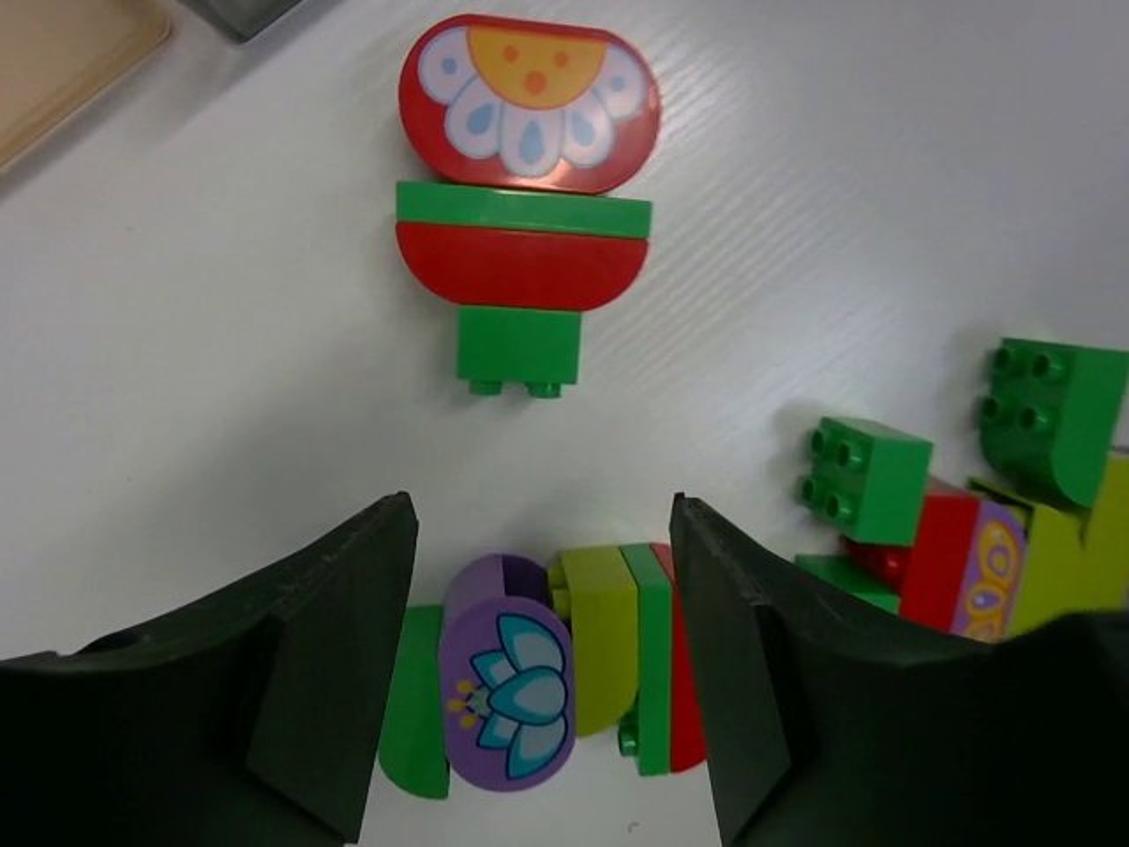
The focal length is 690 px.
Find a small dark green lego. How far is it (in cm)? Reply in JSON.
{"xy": [1052, 404], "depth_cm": 20.4}
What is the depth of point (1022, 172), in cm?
21.5
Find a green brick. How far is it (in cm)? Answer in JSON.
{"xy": [420, 202], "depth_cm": 16.6}
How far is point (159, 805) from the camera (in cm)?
6.3
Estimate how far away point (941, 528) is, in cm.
20.4
